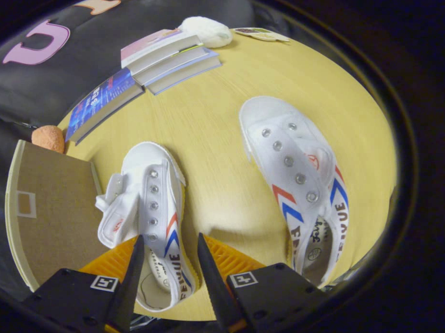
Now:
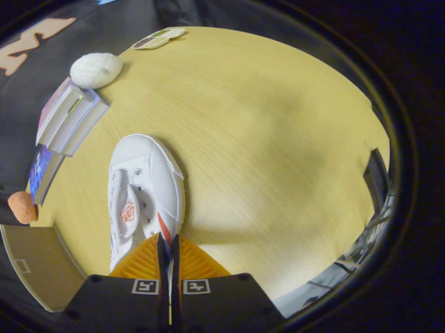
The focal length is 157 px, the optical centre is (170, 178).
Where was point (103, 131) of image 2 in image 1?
[213, 81]
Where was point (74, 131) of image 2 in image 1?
[175, 70]
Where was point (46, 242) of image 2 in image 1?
[76, 178]
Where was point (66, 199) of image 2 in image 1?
[128, 138]
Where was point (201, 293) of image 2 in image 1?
on the gripper
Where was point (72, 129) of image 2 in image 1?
[173, 67]
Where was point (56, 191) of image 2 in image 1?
[113, 127]
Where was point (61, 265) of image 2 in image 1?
[87, 217]
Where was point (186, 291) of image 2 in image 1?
on the gripper
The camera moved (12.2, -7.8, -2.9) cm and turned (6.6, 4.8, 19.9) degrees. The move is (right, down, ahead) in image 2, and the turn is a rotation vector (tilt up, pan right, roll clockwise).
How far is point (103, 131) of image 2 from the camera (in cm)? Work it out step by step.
In image 1: (213, 81)
Lens distortion: too large to triangulate
Depth by eye ≈ 27.6 cm
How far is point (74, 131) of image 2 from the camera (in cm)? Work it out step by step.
In image 1: (175, 70)
Lens distortion: too large to triangulate
Depth by eye ≈ 28.4 cm
